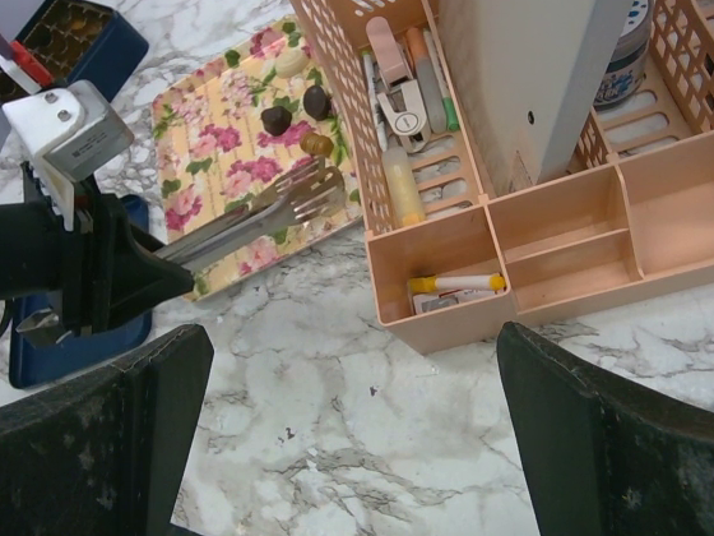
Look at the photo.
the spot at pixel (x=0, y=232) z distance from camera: 279 mm
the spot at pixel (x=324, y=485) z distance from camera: 381 mm
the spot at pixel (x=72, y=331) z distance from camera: 324 mm
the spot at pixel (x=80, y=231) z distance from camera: 288 mm
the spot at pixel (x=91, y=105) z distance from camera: 259 mm
